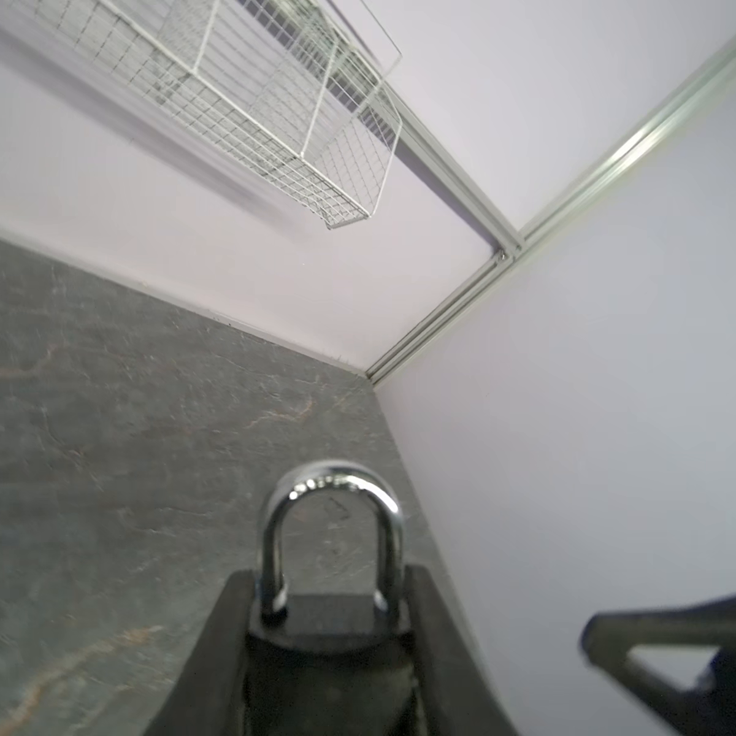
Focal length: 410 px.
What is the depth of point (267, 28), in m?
0.438
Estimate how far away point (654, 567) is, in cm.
56.9
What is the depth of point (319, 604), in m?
0.084
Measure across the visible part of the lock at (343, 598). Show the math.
Real size ≈ 3.0 cm
Edge pixels: (256, 598), (403, 598)
Size in pixels = 403 − 256 = 147 px
